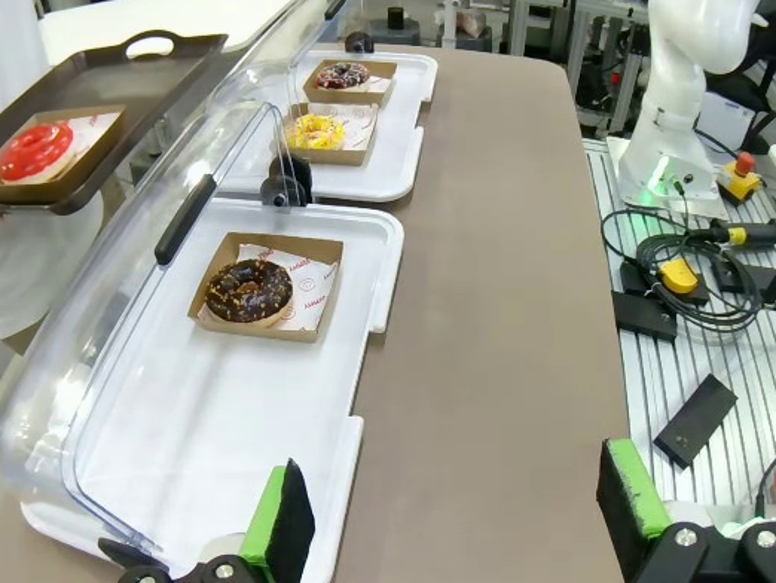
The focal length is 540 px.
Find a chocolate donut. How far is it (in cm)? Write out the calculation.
Pixel: (249, 292)
Opposite edges: (207, 288), (292, 292)
Apparent span = √((292 − 207)² + (292 − 288)²) = 85 px
Actual span ≈ 9.1 cm
Distance = focal length × actual span ÷ apparent span = 540 × 9.1 ÷ 85 = 57.8 cm
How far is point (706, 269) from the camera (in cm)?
83.5
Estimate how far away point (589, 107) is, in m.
2.44
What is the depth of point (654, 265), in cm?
82.3
